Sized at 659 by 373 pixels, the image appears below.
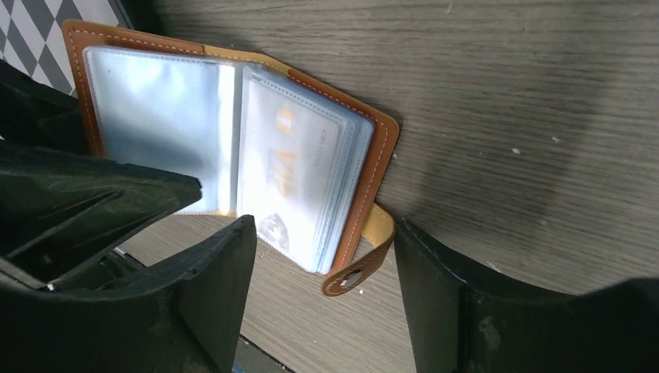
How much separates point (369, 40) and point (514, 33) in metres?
0.049

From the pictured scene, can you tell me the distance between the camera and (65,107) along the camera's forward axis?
0.530ft

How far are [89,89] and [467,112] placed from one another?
0.522ft

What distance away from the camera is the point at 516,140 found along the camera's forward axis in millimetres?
111

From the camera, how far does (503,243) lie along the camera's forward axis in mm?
128

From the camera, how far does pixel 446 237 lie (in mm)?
142

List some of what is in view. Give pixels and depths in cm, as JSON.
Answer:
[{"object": "pale credit card", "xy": [291, 178], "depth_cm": 16.2}]

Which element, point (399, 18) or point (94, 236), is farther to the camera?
point (94, 236)

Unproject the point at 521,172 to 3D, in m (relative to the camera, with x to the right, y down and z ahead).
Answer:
(0.065, -0.005, 0.114)

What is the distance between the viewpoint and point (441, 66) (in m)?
0.115

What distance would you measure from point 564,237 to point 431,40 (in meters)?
0.081

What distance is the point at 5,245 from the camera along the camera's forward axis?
13.6 centimetres

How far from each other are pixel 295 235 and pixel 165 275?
3.82 inches

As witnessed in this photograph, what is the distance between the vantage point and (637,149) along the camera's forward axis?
0.308ft

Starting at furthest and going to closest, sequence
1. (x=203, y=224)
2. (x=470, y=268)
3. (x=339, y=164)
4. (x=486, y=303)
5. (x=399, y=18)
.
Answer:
(x=203, y=224) → (x=339, y=164) → (x=399, y=18) → (x=470, y=268) → (x=486, y=303)

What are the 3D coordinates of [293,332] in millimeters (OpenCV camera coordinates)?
(-29, 109, 252)

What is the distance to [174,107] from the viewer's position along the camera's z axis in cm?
15.6

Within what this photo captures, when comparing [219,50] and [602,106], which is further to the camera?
[219,50]
